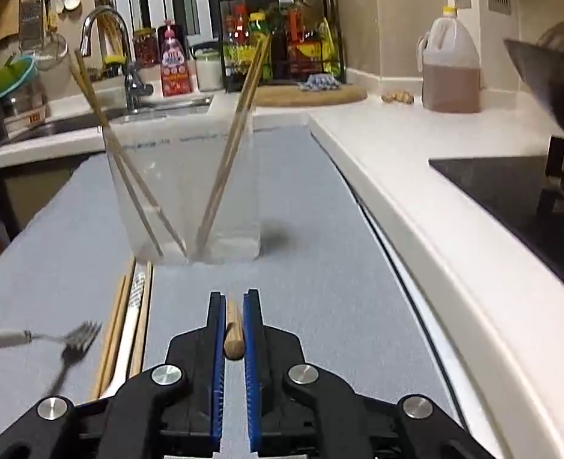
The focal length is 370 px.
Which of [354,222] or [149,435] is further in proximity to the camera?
[354,222]

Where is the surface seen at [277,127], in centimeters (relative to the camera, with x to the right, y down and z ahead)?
(-0.7, -22.8, 80.7)

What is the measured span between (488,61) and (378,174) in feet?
2.018

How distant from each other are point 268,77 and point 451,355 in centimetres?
111.9

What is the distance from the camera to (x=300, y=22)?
1.079 meters

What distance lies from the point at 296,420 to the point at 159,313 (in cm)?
27.3

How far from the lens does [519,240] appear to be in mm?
289

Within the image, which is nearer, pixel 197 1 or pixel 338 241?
pixel 338 241

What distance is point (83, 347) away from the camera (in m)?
0.271

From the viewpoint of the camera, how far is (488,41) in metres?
0.720

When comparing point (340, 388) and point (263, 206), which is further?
point (263, 206)

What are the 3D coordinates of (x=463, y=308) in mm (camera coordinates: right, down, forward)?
(127, 54, 230)

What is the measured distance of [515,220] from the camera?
12.27 inches

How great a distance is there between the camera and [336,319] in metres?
0.302

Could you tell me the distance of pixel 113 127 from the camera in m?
0.313

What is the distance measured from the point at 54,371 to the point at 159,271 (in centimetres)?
15.9

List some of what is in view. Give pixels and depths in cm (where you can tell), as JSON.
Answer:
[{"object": "white utensil", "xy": [128, 344], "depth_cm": 27.1}, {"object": "bench", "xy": [414, 194], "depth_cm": 38.1}, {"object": "fork", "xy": [27, 336]}]

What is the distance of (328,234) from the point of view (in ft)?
1.369
